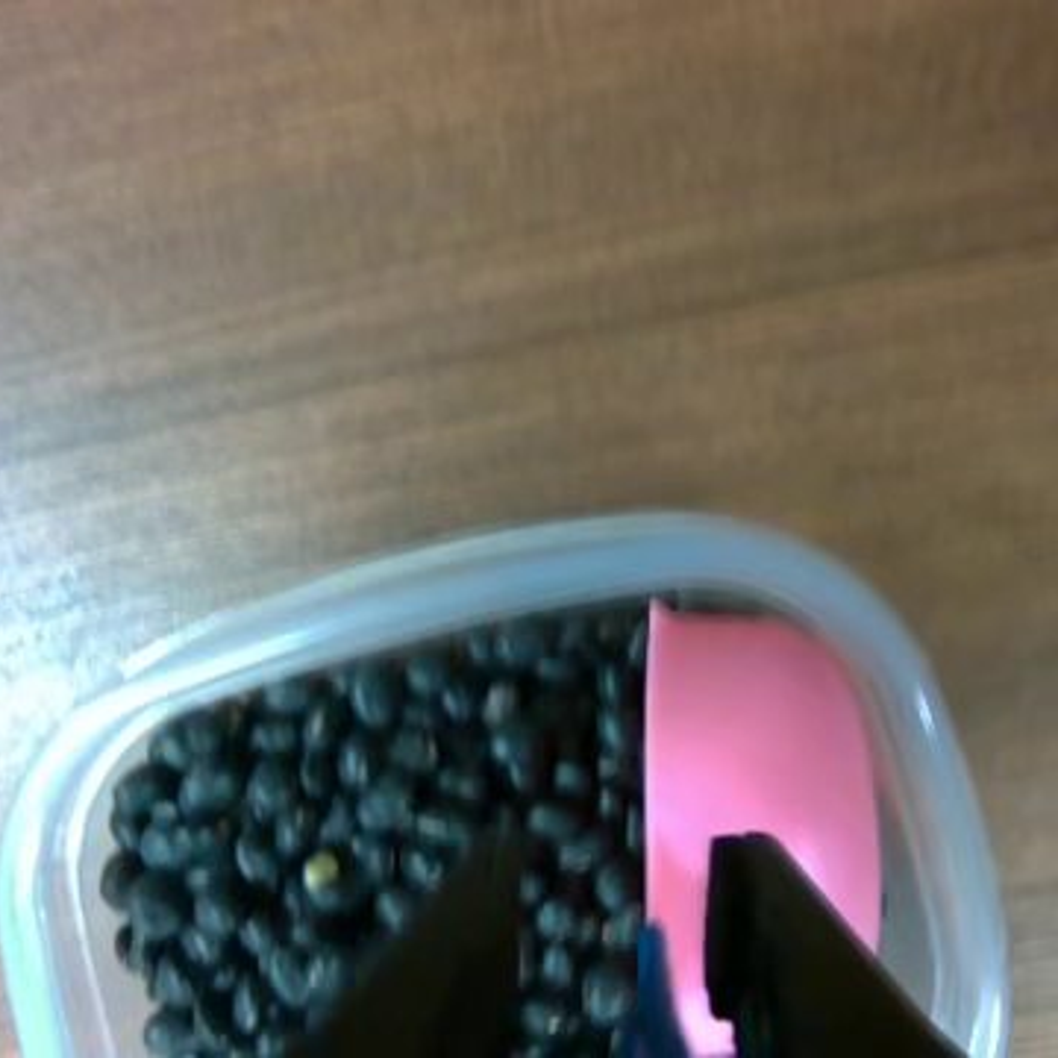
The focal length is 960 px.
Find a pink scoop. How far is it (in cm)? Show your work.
Pixel: (759, 747)
Endpoints: (645, 828), (880, 828)
Apparent size = 880 - 645 = 235 px
Physical size ≈ 3.7 cm
Distance from the camera = focal length * physical size / apparent size = 960 * 3.7 / 235 = 15.1 cm
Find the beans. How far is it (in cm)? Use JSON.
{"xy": [348, 824], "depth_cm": 16.5}
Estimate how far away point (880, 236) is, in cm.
22.2
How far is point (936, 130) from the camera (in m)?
0.222
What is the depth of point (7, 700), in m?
0.235
